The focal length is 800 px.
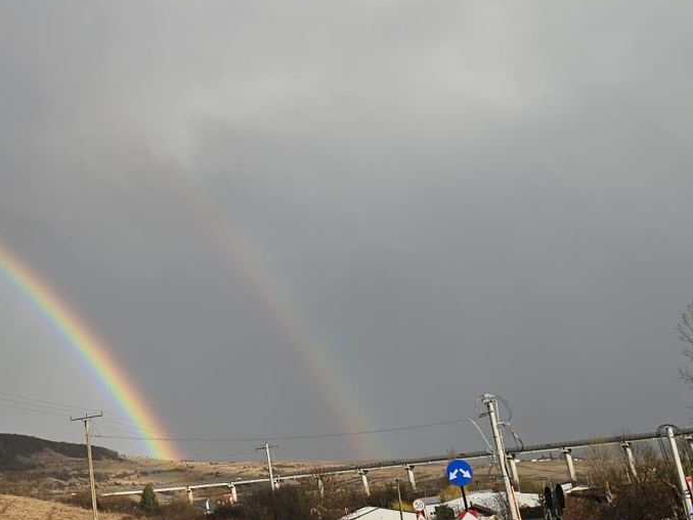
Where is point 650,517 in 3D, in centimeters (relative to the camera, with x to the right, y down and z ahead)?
(2159, 1827, 5620)

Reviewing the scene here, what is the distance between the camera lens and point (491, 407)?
45.9 metres

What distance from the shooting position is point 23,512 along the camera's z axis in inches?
2714

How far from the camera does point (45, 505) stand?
3091 inches

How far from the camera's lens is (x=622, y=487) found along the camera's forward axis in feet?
199

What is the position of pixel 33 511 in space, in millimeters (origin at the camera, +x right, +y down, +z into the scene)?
(-27570, 22169, 71955)

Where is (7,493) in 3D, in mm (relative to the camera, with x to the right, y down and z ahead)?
(-32745, 22654, 79097)

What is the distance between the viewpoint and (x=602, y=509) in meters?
66.2

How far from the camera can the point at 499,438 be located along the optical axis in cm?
4540

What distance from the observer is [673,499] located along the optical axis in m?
55.7

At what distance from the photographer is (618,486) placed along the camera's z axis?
205 ft

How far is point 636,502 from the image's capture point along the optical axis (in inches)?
2262
